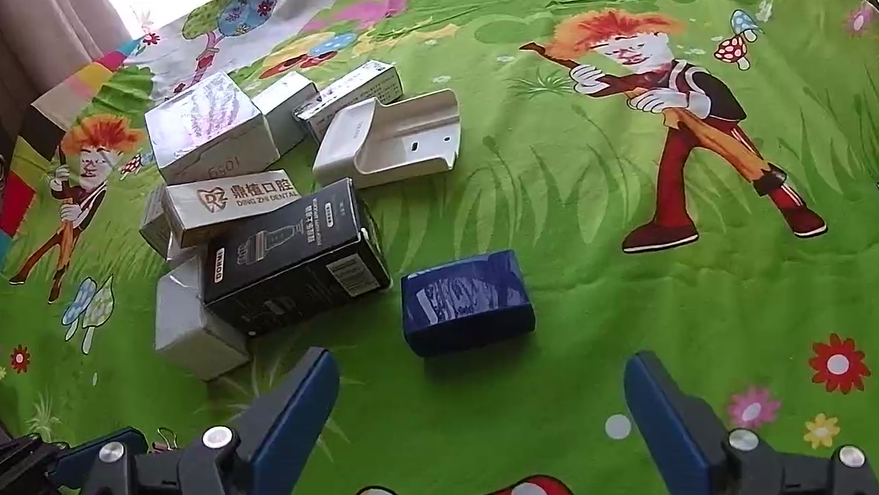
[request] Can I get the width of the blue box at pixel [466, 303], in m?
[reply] 0.05 m.
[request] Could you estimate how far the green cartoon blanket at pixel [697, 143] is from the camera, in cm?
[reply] 22 cm.
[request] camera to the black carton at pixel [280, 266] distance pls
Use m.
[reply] 0.16 m.
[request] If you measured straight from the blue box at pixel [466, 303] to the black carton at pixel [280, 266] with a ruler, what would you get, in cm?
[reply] 8 cm.
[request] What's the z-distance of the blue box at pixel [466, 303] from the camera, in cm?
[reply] 15 cm.
